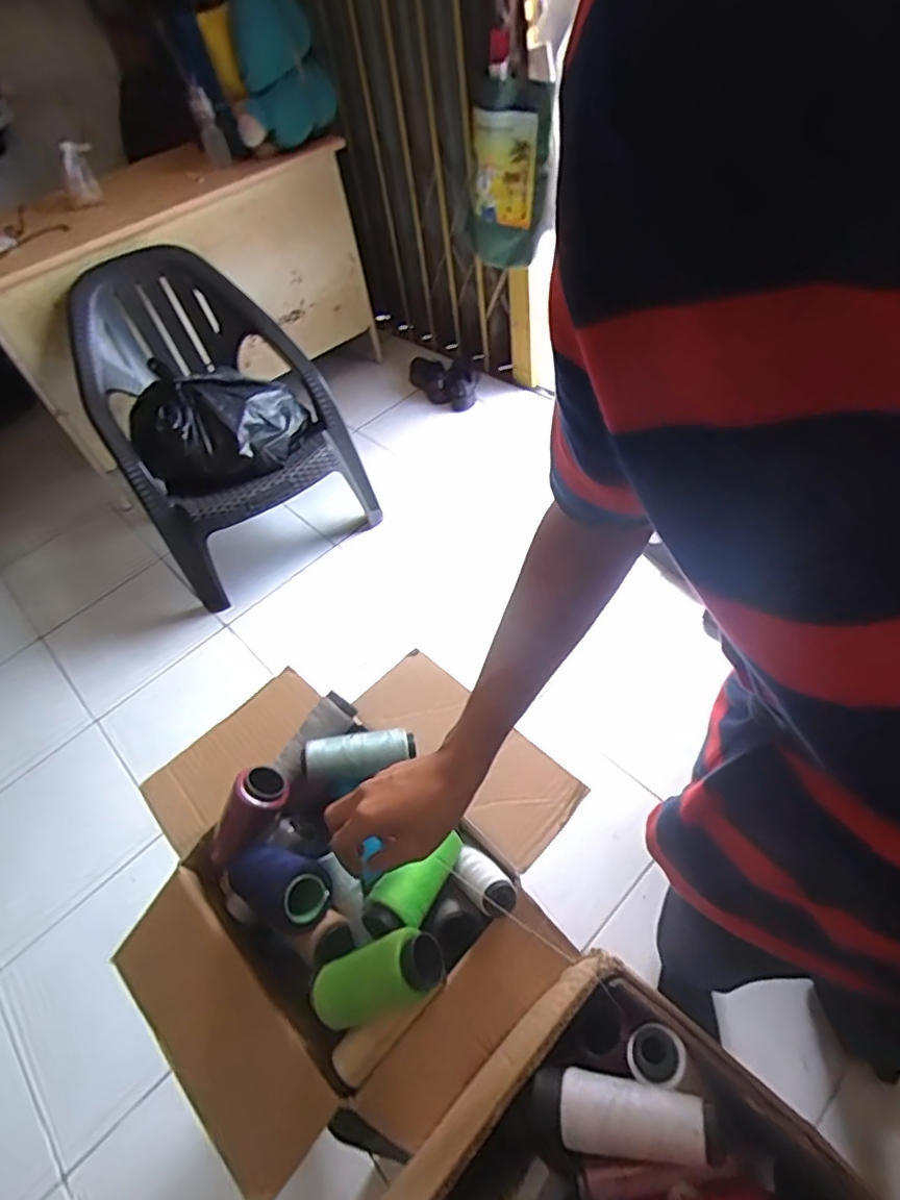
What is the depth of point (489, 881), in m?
0.536
